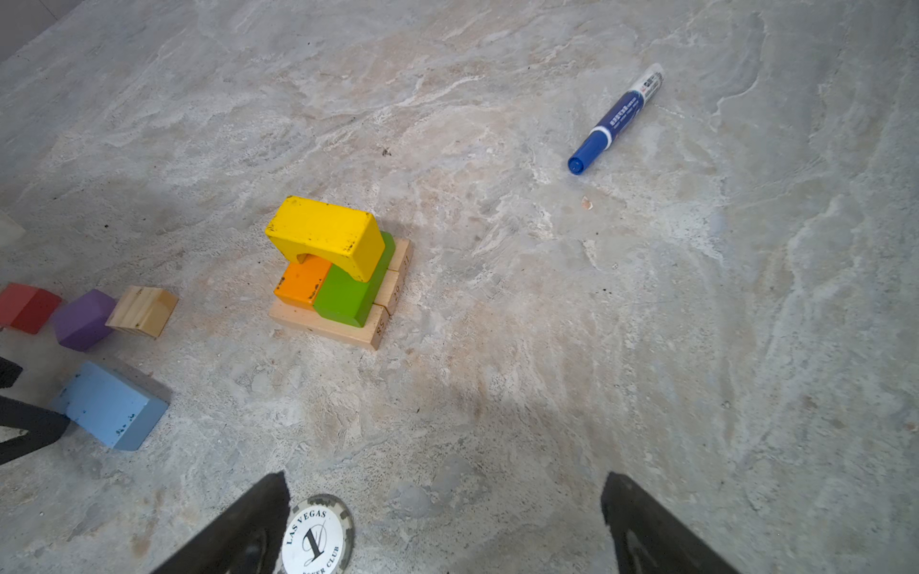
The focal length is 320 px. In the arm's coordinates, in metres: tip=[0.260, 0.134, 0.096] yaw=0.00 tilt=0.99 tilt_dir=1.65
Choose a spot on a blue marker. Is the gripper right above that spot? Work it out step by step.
Blue marker: pixel (633, 100)
Where the gripper would land: (456, 498)
Gap right in the picture ≈ 0.153 m
Gap up in the picture ≈ 0.264 m
Picture right, in the arm's axes = (cos(yaw), sin(yaw)) = (cos(0.00), sin(0.00)) = (1.000, 0.000)
Picture up, in the arm's axes = (-sin(yaw), cos(yaw)) = (0.000, 1.000)
Move = gap right * picture right + gap up * picture up = 0.153 * (1.000, 0.000) + 0.264 * (0.000, 1.000) = (0.153, 0.264) m
Goal = tip + move = (0.260, 0.134) + (0.153, 0.264) = (0.413, 0.398) m
Length of the move = sqrt(0.153^2 + 0.264^2) = 0.305 m
Lined up (within 0.02 m)? 0.305 >= 0.02, so no
